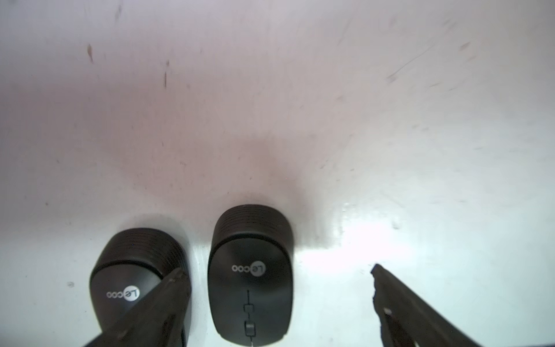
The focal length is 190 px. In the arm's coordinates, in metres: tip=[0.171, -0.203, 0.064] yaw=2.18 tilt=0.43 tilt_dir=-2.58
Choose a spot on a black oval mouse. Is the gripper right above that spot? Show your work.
Black oval mouse: pixel (250, 279)
Where the gripper would land: (277, 254)
Error right in the image ~ -0.018 m
Error up in the image ~ -0.015 m
Image right, in the arm's axes = (cos(yaw), sin(yaw)) = (cos(2.18), sin(2.18)) = (-0.572, 0.820)
Image up, in the arm's axes = (-sin(yaw), cos(yaw)) = (-0.820, -0.572)
Move = error right * image right + error up * image up = -0.018 * (-0.572, 0.820) + (-0.015) * (-0.820, -0.572) = (0.023, -0.006) m
Goal = tip + move = (0.171, -0.203) + (0.023, -0.006) = (0.194, -0.209) m
Length of the move = sqrt(0.023**2 + (-0.006)**2) = 0.024 m
Lined up (within 0.02 m)? 0.024 >= 0.02, so no
